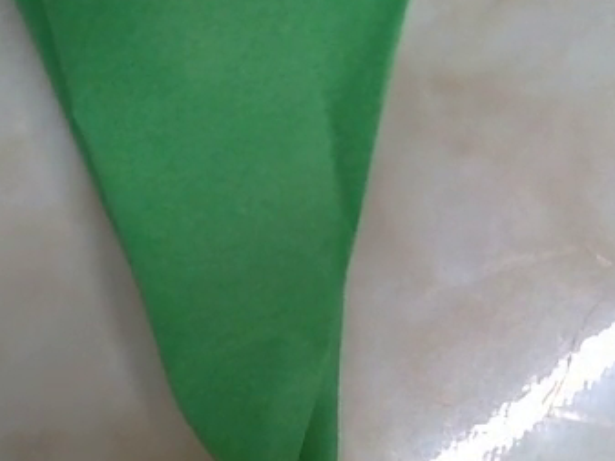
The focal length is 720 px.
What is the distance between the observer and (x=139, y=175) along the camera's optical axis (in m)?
0.09

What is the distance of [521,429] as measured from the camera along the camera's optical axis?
9.9 centimetres

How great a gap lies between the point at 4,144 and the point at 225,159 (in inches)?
1.07

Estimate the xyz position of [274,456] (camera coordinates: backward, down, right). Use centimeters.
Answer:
(-9.2, 3.0, -0.4)

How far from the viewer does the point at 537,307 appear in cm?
10.0

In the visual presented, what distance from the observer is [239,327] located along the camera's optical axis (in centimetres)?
9.3

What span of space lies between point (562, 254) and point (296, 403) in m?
0.04

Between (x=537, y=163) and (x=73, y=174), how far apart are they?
0.06 m

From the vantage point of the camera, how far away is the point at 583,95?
101mm

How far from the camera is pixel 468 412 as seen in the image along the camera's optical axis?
0.10 m

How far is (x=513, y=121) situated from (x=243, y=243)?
0.130ft

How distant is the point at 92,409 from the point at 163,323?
1.4 cm

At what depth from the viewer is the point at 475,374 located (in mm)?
98

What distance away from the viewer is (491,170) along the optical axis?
0.322ft

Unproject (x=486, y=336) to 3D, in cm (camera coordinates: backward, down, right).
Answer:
(-9.8, 1.4, 2.4)

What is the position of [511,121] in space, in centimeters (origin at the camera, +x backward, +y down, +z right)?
(-9.9, -1.4, 2.7)

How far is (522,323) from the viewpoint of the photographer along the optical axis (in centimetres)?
9.9
